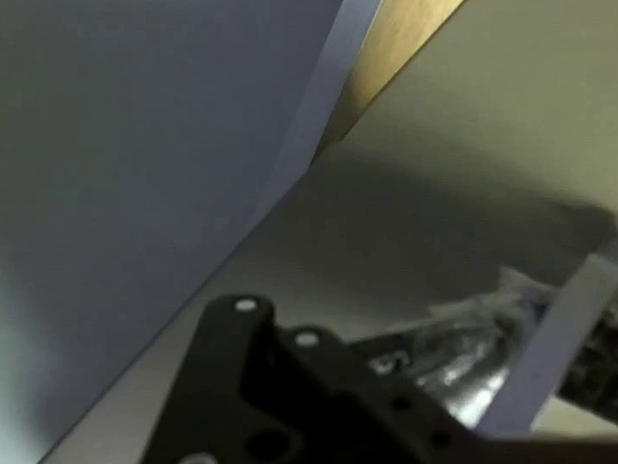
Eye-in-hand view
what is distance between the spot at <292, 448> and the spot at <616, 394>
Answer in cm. Roughly 8.0 cm.
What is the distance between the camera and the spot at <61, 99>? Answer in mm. Close to 579 mm.
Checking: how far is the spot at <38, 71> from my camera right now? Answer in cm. Estimated at 59.1 cm.
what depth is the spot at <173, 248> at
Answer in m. The spot at <173, 248> sits about 0.524 m away.
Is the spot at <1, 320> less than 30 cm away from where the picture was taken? No.
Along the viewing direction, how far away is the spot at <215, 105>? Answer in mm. It's roughly 501 mm from the lens.
